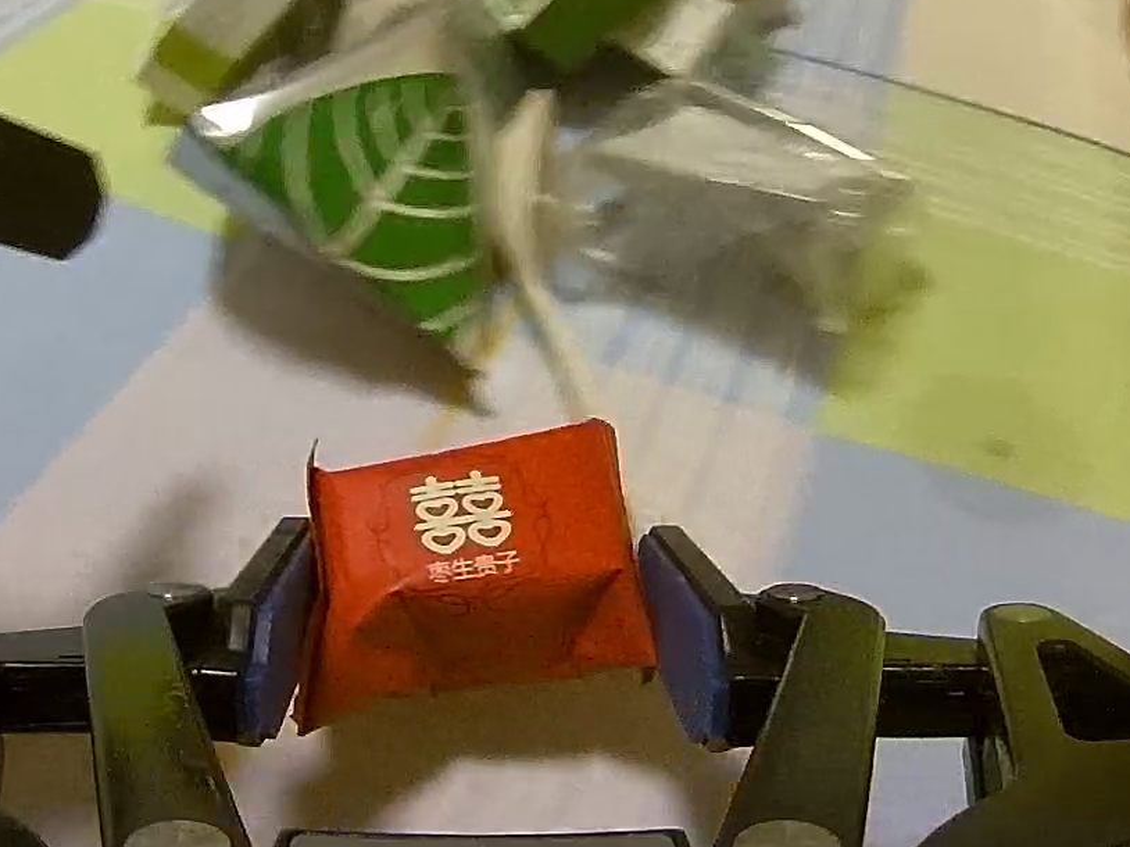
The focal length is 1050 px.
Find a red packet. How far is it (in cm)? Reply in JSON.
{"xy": [471, 575], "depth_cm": 12.9}
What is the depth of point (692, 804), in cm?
15.6
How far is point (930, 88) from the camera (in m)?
0.334
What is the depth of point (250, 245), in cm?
25.9
